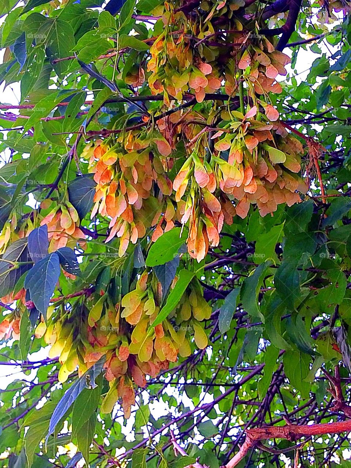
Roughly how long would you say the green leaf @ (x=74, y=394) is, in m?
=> 0.084 m
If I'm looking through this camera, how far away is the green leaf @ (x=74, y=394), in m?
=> 0.534 m
